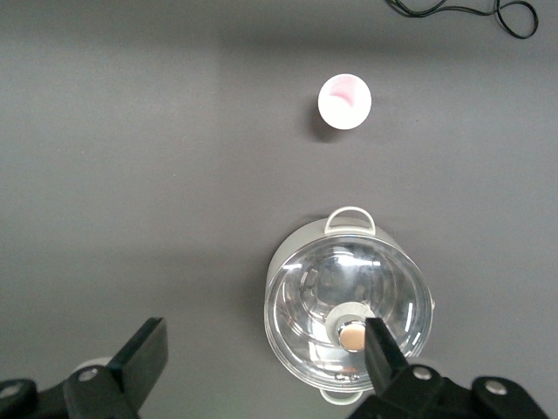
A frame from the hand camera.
* **point 233,48 observed depth:** 552 millimetres.
* **viewer distance to point 89,334:** 634 millimetres.
* **depth of point 283,72:** 558 millimetres.
* **range to point 467,310:** 616 millimetres.
